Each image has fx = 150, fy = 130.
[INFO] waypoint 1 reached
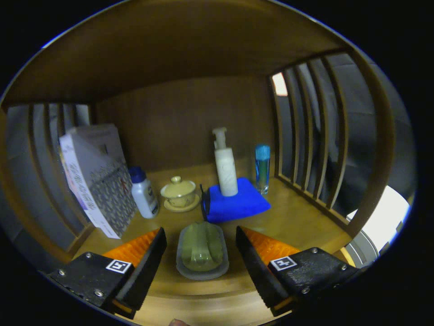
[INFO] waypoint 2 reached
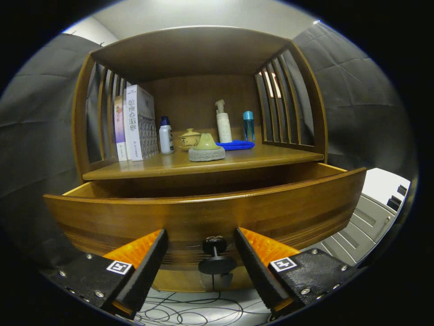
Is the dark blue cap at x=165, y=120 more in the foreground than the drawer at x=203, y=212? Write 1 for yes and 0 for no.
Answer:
0
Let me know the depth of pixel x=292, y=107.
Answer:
36 cm.
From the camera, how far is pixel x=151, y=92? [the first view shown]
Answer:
33 cm.
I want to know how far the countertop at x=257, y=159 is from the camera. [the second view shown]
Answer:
27 cm.
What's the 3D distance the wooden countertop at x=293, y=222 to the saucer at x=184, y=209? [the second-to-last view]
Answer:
23 cm.
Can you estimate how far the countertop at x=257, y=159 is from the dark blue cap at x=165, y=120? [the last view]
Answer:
31 cm.
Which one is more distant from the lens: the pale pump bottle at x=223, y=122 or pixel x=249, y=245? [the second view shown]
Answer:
The pale pump bottle at x=223, y=122.
